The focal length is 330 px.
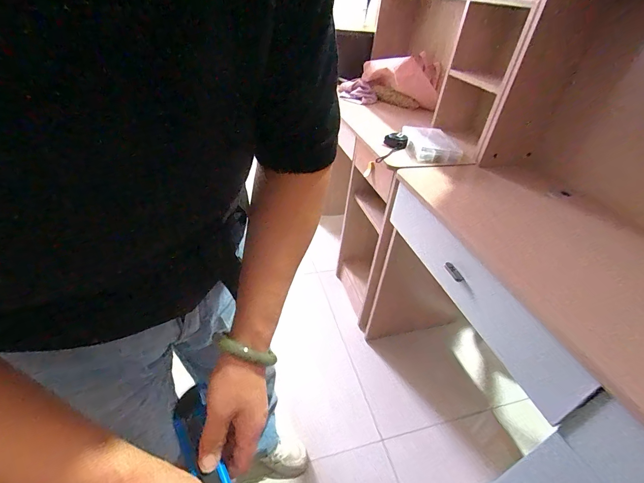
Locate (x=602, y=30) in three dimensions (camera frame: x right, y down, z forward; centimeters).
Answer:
(53.5, -40.1, 62.8)

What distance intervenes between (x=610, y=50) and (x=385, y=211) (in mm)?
646

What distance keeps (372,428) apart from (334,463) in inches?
6.68

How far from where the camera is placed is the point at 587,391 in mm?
500

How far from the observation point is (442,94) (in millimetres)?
1229

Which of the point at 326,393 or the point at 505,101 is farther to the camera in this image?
the point at 326,393

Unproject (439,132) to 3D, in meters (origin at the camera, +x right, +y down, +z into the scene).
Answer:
(0.383, -0.355, 1.076)

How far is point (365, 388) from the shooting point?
1.251 metres

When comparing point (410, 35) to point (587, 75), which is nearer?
point (587, 75)

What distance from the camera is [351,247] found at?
5.068 feet

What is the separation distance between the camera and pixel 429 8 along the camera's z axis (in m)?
1.418

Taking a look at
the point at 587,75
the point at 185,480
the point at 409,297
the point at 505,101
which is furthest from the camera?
the point at 409,297

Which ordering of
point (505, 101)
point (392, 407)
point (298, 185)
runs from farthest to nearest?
point (392, 407) > point (505, 101) > point (298, 185)

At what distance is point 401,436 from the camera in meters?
1.114

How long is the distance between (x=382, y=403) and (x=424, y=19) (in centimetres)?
159.2

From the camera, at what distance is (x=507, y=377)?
51.26 inches

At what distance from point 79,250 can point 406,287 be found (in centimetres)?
162.5

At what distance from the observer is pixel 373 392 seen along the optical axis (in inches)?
48.75

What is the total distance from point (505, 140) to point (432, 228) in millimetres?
397

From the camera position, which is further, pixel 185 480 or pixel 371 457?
pixel 371 457

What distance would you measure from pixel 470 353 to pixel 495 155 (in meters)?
0.886

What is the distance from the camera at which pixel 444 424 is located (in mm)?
1136

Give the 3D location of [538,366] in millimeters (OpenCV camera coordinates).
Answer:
(385, 221, 584)
